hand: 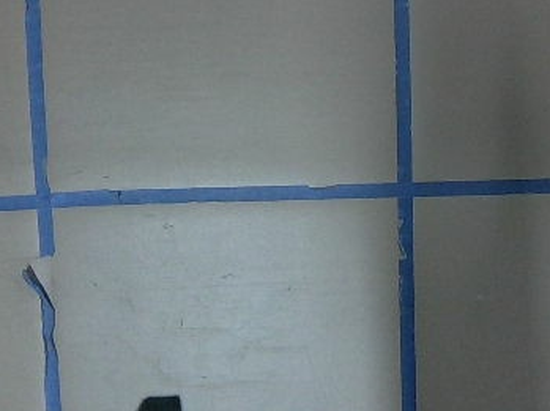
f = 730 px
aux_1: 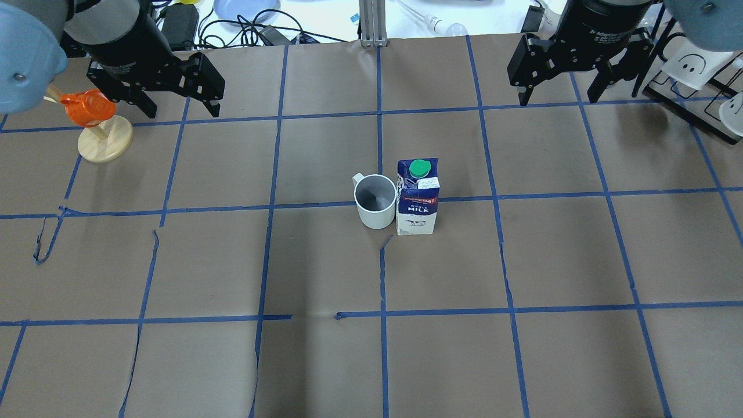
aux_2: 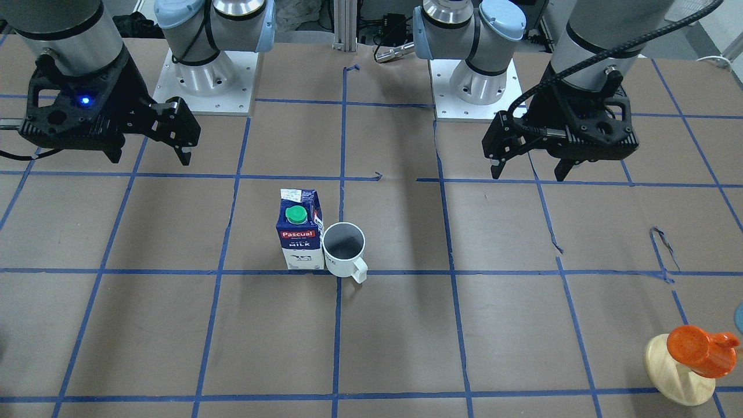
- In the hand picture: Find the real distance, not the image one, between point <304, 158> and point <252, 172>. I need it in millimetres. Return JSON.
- {"result_mm": 36}
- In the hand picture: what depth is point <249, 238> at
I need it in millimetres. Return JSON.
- {"result_mm": 492}
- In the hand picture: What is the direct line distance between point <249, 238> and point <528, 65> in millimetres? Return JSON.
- {"result_mm": 216}
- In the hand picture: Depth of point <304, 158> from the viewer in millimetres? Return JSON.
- {"result_mm": 481}
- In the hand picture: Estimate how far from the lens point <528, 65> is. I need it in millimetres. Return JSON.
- {"result_mm": 459}
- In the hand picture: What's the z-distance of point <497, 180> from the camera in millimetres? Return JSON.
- {"result_mm": 471}
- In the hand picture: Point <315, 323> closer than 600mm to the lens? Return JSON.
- {"result": true}
